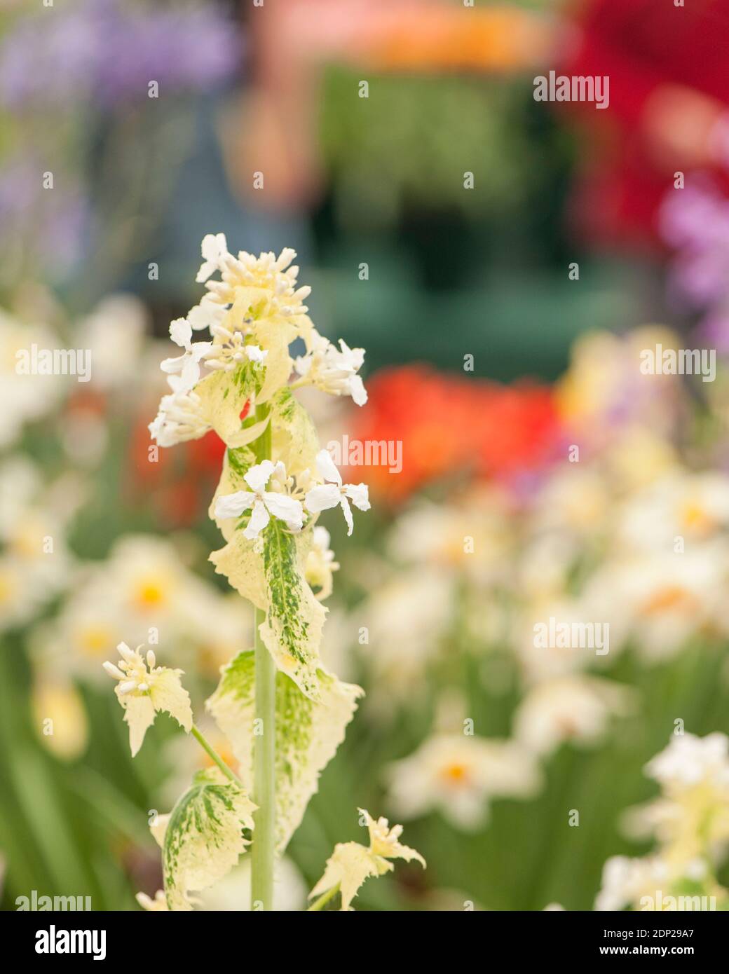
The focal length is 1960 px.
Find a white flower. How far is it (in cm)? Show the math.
Location: (461, 778)
Edges: (391, 788), (535, 766)
Size in the image = √((535 − 391)² + (788 − 766)²) = 146 px
True size ≈ 7.9 cm
Distance from the camera = focal length × true size / size in the image = 1960 × 7.9 / 146 = 106.1 cm
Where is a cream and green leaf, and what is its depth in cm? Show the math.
Location: (292, 732)
Edges: (251, 651), (302, 816)
Size in the image = √((302 − 251)² + (816 − 651)²) = 173 px
True size ≈ 4.6 cm
Distance from the camera = focal length × true size / size in the image = 1960 × 4.6 / 173 = 52.1 cm
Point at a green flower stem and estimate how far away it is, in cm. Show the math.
Location: (262, 744)
Edges: (262, 908), (266, 405)
Size in the image = √((266 − 262)² + (908 − 405)²) = 503 px
True size ≈ 12.5 cm
Distance from the camera = focal length × true size / size in the image = 1960 × 12.5 / 503 = 48.7 cm
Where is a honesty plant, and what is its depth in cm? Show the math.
Location: (265, 574)
Edges: (260, 258), (260, 906)
Size in the image = 906 − 258 = 648 px
True size ≈ 16.2 cm
Distance from the camera = focal length × true size / size in the image = 1960 × 16.2 / 648 = 49.0 cm
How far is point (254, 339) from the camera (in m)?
0.493
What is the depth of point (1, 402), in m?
1.555
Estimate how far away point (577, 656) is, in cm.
117.8
